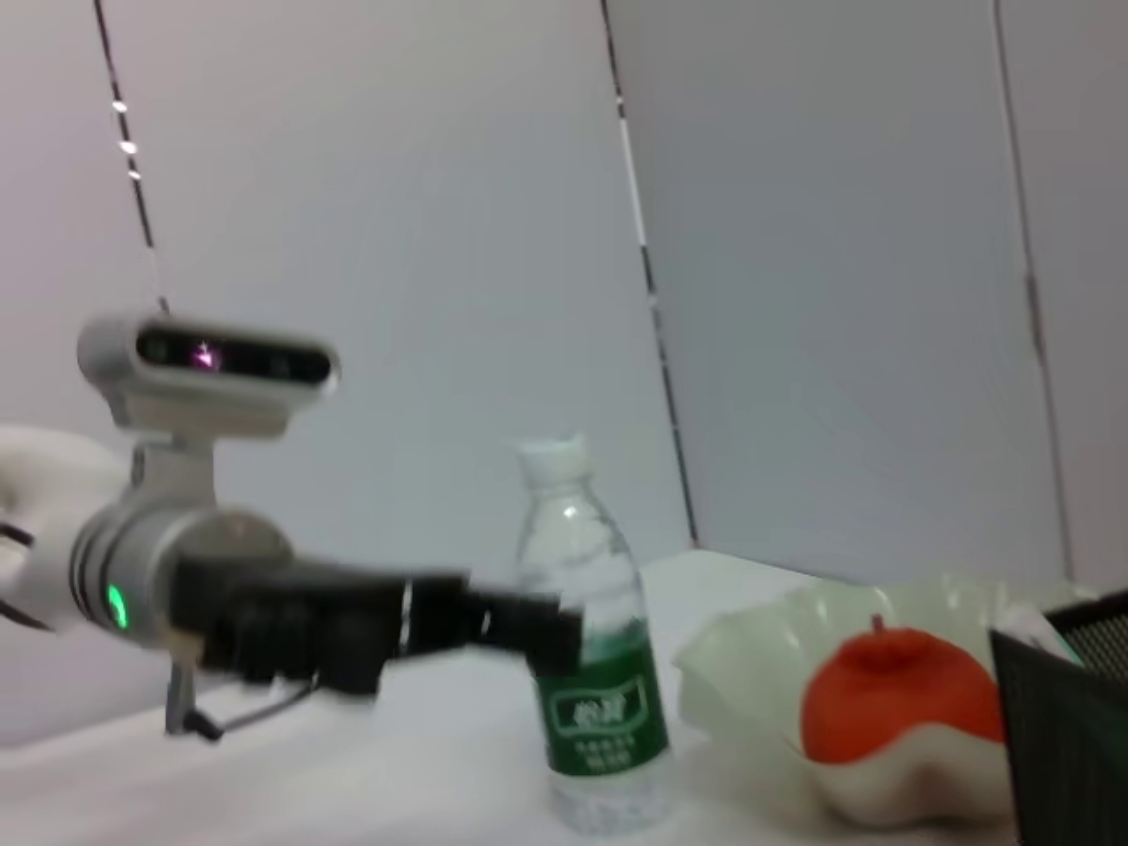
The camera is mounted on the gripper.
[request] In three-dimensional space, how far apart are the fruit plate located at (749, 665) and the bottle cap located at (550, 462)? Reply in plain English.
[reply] ~173 millimetres
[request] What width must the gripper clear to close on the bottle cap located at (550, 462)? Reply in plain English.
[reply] Looks like 21 millimetres.
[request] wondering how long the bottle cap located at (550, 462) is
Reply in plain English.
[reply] About 30 millimetres, I think.
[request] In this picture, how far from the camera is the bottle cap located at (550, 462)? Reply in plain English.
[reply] 483 millimetres or so.
